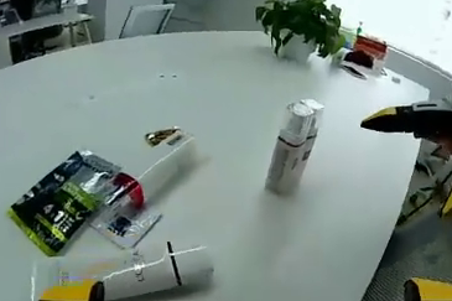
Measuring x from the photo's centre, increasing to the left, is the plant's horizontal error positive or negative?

negative

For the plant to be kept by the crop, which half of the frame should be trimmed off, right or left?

left

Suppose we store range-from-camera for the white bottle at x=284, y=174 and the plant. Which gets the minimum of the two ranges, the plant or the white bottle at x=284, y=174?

the white bottle

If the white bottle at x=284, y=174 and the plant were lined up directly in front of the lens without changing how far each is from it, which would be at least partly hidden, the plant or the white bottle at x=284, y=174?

the plant

